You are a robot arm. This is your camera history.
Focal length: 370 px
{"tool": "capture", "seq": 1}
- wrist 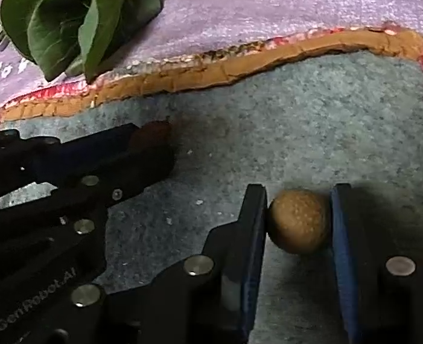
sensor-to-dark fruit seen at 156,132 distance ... 7.1in
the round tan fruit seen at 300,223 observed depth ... 4.2in
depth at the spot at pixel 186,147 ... 6.9in
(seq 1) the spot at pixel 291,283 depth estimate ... 5.1in
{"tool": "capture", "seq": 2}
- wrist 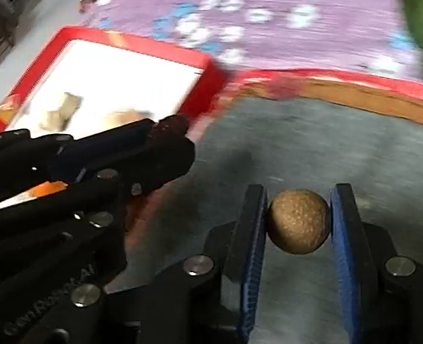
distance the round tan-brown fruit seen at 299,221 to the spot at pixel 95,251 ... 2.4in
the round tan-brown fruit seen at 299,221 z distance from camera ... 4.3in
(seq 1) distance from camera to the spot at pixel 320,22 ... 6.4in
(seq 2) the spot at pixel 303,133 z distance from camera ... 8.1in
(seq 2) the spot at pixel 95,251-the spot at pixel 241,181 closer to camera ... the spot at pixel 95,251
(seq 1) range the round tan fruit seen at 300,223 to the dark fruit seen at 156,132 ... 3.8in
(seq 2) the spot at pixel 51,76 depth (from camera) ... 16.0in
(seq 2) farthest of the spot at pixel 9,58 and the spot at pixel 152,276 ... the spot at pixel 9,58
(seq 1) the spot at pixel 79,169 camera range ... 5.8in
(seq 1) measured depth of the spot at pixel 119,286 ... 6.7in
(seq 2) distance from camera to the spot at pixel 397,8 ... 8.7in
